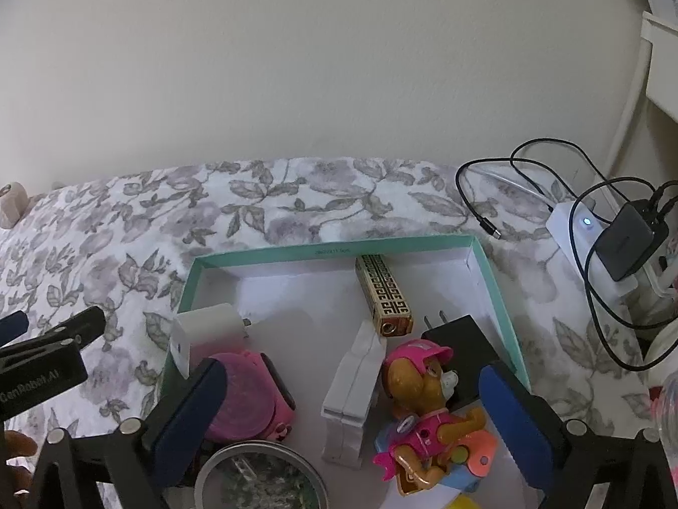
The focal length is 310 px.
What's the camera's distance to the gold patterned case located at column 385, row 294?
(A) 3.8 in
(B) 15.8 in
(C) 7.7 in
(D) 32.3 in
C
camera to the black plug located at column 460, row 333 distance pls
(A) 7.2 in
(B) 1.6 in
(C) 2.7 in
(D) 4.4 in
A
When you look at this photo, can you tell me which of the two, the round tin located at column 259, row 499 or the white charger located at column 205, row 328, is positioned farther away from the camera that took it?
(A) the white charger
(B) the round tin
A
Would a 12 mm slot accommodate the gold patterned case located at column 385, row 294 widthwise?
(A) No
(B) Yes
A
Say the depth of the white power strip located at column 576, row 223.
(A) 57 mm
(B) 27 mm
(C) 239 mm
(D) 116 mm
C
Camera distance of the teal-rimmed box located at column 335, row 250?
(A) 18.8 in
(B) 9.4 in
B
